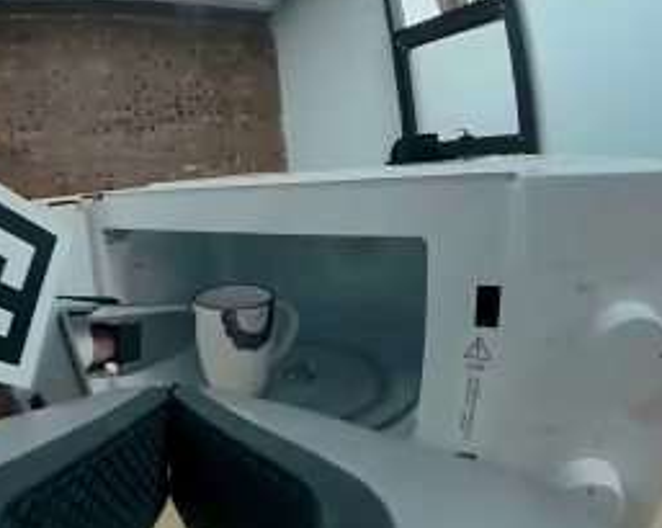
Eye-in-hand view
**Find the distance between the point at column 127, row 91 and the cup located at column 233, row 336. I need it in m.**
2.902

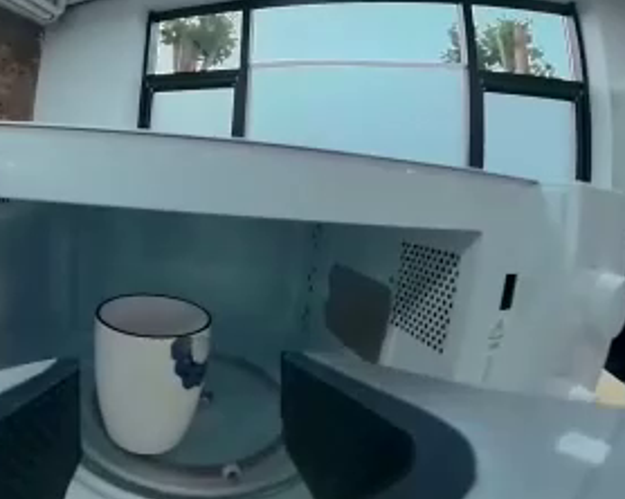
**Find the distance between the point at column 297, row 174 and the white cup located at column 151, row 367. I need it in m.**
0.140

